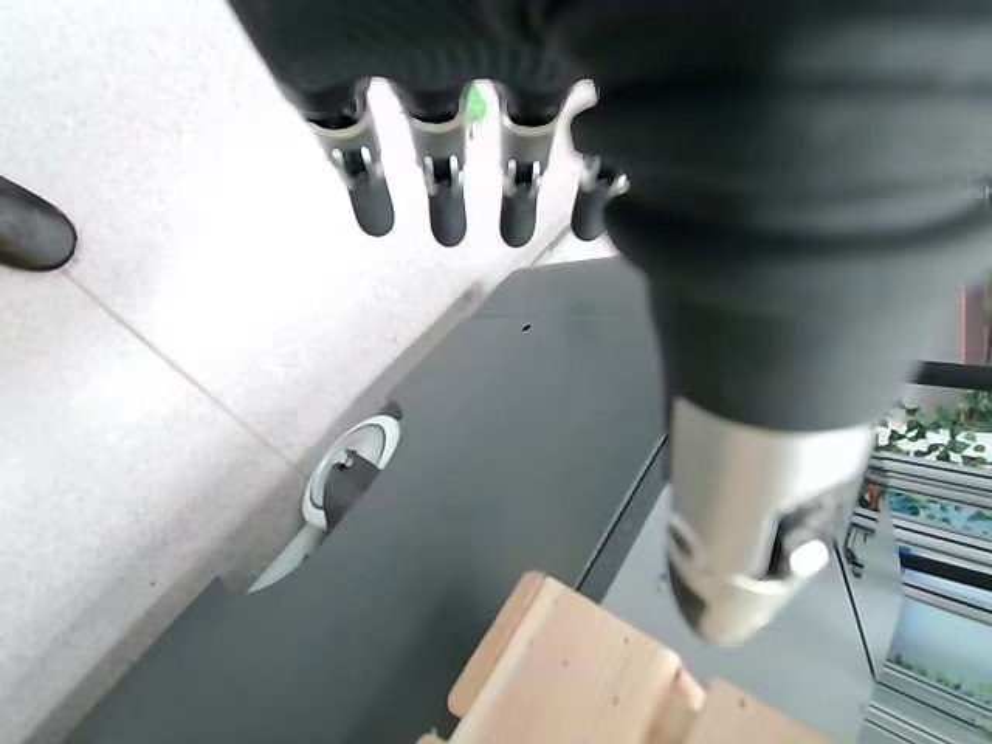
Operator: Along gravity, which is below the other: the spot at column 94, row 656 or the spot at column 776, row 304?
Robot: spot at column 94, row 656
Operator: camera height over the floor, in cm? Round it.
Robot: 61
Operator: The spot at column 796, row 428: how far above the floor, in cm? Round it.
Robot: 59
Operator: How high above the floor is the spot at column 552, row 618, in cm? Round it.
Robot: 47
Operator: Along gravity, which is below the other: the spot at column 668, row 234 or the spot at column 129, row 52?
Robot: spot at column 129, row 52
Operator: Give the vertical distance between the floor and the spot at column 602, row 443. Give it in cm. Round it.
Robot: 38
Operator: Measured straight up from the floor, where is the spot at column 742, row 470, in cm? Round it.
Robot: 58
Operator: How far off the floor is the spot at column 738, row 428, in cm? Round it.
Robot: 58
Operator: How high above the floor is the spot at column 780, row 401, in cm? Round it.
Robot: 59
